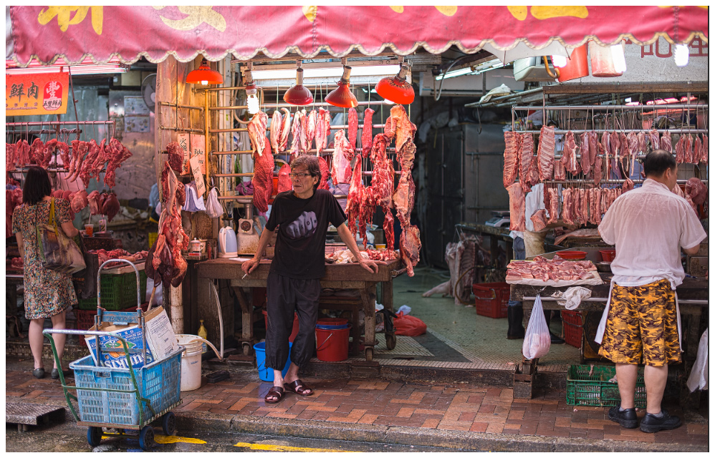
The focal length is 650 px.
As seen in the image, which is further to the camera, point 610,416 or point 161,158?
point 161,158

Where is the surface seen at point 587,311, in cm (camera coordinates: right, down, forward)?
(221, 80, 627)

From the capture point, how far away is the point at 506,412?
18.8ft

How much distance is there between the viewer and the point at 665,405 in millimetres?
5836

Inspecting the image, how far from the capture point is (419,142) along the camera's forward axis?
49.3 feet

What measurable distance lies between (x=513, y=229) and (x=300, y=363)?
2.70 meters

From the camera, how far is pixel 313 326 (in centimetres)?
626

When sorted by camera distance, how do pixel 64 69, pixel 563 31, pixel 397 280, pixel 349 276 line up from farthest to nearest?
1. pixel 397 280
2. pixel 64 69
3. pixel 349 276
4. pixel 563 31

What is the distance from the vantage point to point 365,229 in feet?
23.9

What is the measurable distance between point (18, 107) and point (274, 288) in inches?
158

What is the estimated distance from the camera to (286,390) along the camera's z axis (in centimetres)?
635

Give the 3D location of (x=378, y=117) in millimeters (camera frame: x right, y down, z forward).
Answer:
(444, -2354, 13695)

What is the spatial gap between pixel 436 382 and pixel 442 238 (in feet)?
25.9

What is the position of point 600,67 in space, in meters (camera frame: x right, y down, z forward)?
(2.21, -1.47, 5.92)

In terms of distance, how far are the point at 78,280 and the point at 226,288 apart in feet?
5.60

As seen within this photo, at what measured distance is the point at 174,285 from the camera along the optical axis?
22.0ft

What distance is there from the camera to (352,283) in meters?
6.68

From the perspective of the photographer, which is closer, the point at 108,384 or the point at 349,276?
the point at 108,384

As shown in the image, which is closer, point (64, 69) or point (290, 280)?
point (290, 280)

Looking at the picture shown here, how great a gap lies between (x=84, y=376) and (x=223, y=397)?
5.01ft

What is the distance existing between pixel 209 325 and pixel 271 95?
15.1ft

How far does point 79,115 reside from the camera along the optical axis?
12.9 metres

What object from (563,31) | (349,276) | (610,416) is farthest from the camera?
(349,276)
